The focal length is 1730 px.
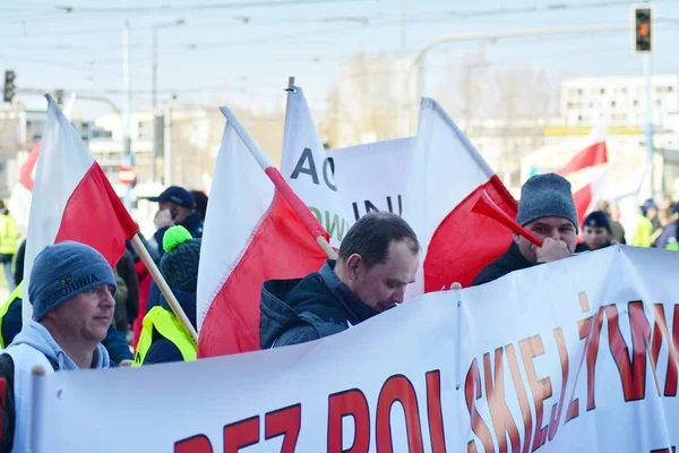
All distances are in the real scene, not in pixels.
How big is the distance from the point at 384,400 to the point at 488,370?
0.86 metres

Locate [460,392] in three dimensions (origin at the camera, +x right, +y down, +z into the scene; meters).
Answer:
(0.37, 0.51, 5.36)

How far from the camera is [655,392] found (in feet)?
22.3

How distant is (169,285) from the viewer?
7682 millimetres

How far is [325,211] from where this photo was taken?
9.72 meters

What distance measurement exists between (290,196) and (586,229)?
6.13 meters

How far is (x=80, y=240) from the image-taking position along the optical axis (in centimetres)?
743

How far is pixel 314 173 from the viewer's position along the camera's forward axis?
9725 mm

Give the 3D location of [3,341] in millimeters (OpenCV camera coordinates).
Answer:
(-1632, 559, 8414)

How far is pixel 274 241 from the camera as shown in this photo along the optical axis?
7.66 metres

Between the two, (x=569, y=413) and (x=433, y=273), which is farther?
(x=433, y=273)

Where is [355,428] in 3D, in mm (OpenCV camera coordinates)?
(44, 542, 4642)

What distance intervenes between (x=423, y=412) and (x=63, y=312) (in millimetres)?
1135

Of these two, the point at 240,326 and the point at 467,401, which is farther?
the point at 240,326

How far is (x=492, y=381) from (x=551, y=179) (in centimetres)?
249

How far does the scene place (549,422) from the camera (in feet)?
19.9

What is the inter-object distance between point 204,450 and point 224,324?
10.2 feet

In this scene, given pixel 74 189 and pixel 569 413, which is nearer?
pixel 569 413

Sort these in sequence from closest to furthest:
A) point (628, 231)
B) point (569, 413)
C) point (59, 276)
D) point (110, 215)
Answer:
1. point (59, 276)
2. point (569, 413)
3. point (110, 215)
4. point (628, 231)

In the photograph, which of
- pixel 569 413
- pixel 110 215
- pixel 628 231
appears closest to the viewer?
pixel 569 413

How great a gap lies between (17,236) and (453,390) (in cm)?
2082

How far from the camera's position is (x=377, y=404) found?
188 inches

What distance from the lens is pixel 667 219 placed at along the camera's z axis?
2730 centimetres
